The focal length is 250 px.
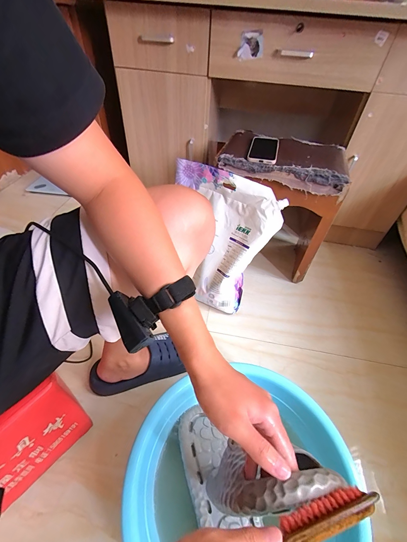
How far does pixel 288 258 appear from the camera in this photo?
1.076 metres

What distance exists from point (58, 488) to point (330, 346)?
775 mm

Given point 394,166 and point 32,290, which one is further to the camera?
point 394,166

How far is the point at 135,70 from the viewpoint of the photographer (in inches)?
31.19

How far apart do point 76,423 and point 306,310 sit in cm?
74.9

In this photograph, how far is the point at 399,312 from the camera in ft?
2.974

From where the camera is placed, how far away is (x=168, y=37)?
717 millimetres

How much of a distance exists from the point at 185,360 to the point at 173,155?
0.867 meters

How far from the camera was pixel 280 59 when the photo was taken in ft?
2.359

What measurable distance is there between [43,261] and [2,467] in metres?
0.362

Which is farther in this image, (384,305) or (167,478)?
(384,305)

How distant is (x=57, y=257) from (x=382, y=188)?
3.657ft

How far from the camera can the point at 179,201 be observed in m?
0.358

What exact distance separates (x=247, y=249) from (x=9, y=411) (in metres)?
0.599

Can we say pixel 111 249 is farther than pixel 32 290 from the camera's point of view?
No

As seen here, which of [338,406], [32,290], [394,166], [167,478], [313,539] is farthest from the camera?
[394,166]

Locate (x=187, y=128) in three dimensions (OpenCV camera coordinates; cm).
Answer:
(-5.5, -50.6, 88.6)

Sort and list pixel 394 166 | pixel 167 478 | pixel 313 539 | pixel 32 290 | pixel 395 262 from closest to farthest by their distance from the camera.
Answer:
pixel 313 539
pixel 32 290
pixel 167 478
pixel 394 166
pixel 395 262

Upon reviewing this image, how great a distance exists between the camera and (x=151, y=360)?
0.635 meters

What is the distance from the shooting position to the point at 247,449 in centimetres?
23.2

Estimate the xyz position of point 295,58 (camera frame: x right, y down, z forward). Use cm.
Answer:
(26.4, -60.8, 71.6)

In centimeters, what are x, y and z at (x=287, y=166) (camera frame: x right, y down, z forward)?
(23.1, -28.8, 69.1)

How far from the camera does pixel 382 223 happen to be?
1018mm
